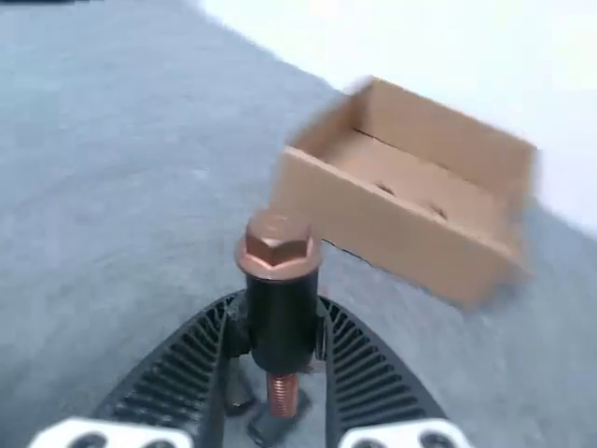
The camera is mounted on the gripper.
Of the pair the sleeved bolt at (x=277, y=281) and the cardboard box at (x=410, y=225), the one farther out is the cardboard box.
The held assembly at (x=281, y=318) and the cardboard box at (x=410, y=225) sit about 21.3cm from each other.
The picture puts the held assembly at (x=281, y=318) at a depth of 10.9cm.
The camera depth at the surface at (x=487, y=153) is 43.9cm.
